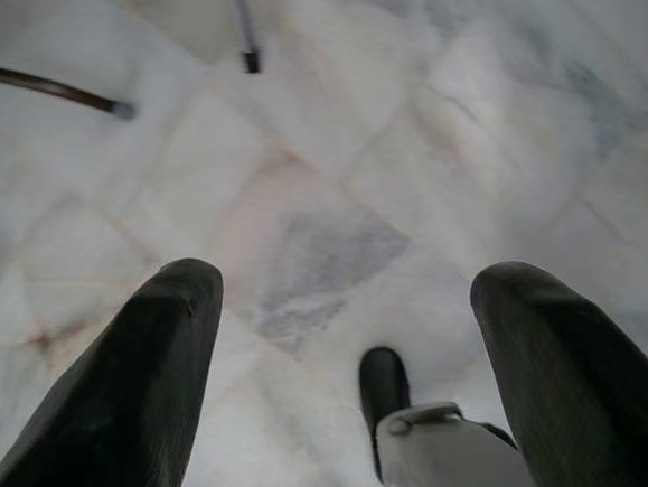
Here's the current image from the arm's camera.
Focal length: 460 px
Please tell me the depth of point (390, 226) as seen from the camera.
644 mm
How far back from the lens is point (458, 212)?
641 mm
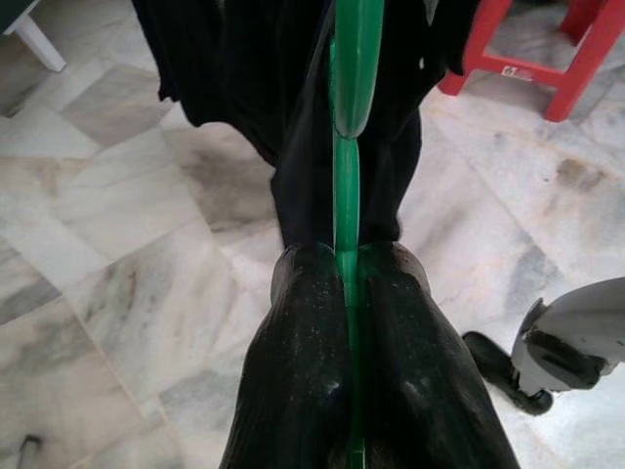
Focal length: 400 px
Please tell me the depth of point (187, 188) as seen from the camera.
930 mm
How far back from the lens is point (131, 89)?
1034 mm
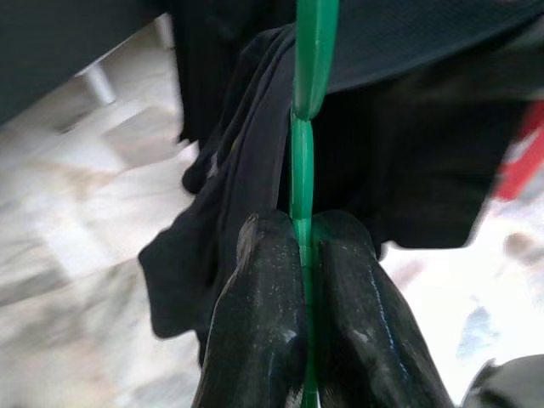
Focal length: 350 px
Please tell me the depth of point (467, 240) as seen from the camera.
197 mm
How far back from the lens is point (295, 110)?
86 mm
